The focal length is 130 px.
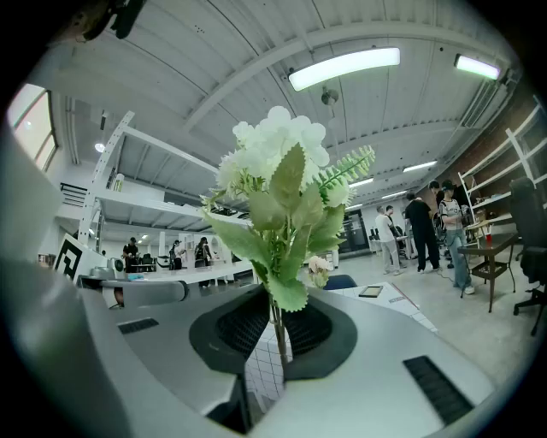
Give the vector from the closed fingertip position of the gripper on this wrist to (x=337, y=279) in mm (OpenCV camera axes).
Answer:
(538, 460, 888)

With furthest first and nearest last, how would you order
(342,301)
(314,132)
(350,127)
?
(350,127)
(314,132)
(342,301)

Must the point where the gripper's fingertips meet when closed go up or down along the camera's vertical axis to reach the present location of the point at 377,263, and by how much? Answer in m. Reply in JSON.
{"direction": "down", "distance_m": 1.485}

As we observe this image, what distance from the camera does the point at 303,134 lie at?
89 millimetres

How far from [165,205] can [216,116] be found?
1.561 m

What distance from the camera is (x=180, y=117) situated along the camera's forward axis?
47.08 inches

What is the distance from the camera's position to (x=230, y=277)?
3.781m

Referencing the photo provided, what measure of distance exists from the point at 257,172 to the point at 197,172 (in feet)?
4.037

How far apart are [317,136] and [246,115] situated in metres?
2.053

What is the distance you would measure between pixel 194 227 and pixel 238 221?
0.522 meters

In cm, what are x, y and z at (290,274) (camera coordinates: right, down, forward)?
(0.9, 3.4, 7.7)

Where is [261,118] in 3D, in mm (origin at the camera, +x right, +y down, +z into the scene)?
(-211, -1483, 1598)

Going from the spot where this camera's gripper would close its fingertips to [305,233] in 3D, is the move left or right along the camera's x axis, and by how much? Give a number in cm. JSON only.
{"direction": "right", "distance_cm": 2.6}

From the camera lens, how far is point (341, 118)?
1.637 m

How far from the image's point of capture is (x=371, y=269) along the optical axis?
3.415 metres

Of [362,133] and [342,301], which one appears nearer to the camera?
[342,301]

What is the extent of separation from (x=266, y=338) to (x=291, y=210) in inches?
25.81

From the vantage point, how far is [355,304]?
0.200 ft

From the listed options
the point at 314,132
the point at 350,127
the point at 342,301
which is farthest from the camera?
the point at 350,127

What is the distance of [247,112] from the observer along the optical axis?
147.1 cm

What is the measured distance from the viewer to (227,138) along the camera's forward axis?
5.994 feet

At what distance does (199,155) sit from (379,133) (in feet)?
11.391

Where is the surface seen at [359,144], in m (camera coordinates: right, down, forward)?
(1.629, -1.472, 2.038)

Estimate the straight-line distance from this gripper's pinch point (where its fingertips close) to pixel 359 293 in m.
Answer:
0.849

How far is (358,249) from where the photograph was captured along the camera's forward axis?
4989 mm

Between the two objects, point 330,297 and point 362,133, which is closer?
point 330,297

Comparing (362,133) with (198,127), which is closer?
(198,127)
